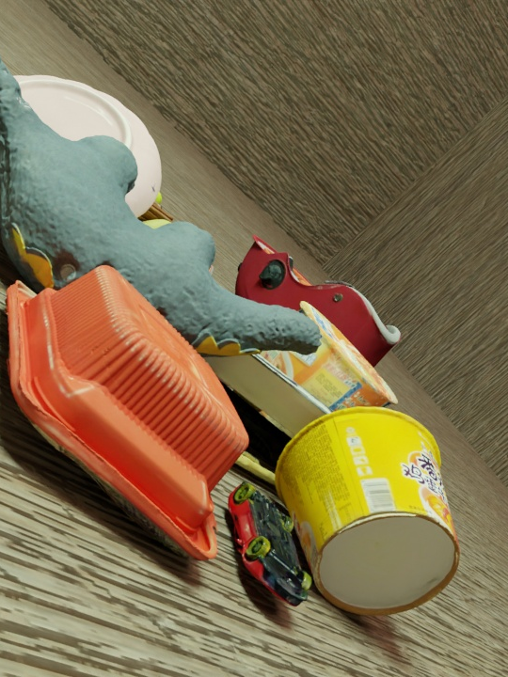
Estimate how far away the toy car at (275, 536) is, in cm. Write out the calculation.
Endpoints: (246, 480), (290, 604)
Actual size ~ 8.9 cm
Size in the image = sqrt((290 - 246)**2 + (604 - 480)**2) = 132 px
Focal length ~ 860 px
Distance from the camera = focal length * actual size / size in the image = 860 * 8.9 / 132 = 58.0 cm
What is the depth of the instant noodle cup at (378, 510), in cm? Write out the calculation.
Endpoints: (367, 407), (367, 614)
Actual size ~ 16.3 cm
Size in the image = 614 - 407 = 207 px
Distance from the camera = focal length * actual size / size in the image = 860 * 16.3 / 207 = 67.7 cm
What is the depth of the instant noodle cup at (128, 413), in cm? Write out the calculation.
Endpoints: (11, 285), (215, 487)
Actual size ~ 17.9 cm
Size in the image = sqrt((215 - 11)**2 + (487 - 285)**2) = 287 px
Distance from the camera = focal length * actual size / size in the image = 860 * 17.9 / 287 = 53.6 cm
